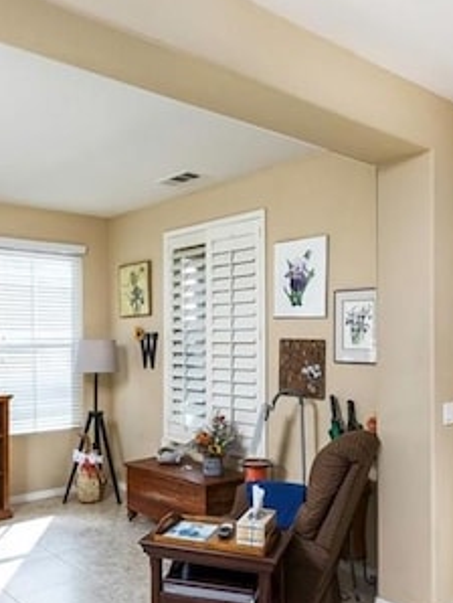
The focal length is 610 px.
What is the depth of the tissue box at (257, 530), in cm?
247.9
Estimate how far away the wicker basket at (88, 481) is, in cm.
543.4
